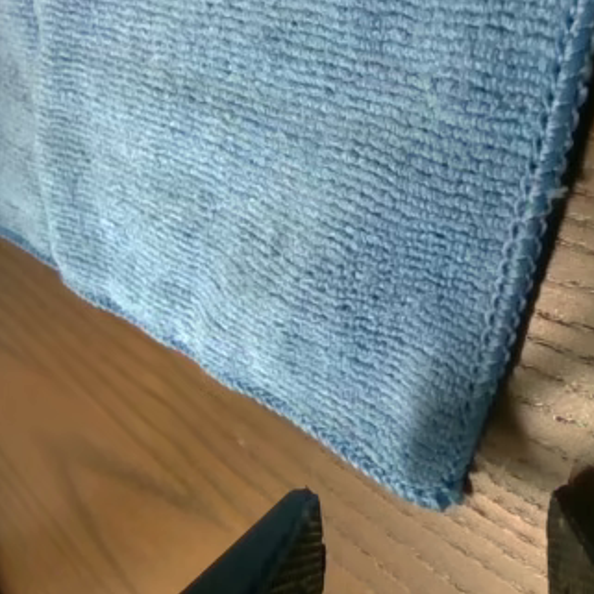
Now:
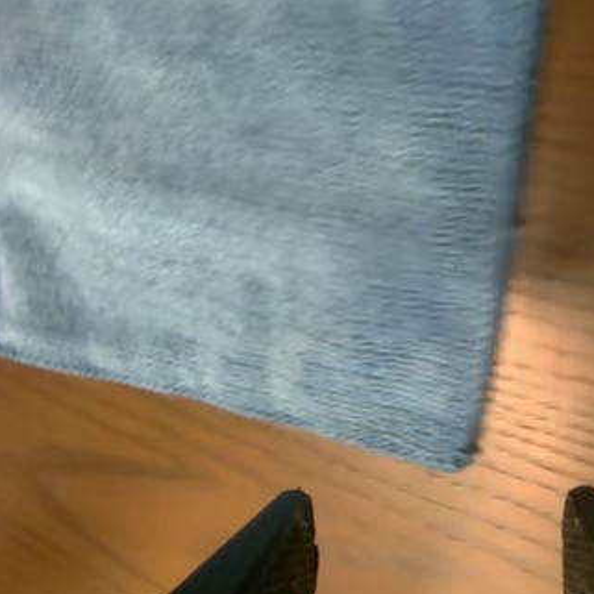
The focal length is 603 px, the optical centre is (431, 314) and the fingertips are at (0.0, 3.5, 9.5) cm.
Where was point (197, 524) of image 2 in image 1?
[192, 557]
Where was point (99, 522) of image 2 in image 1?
[110, 532]
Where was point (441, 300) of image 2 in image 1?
[449, 275]
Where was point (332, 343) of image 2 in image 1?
[316, 314]
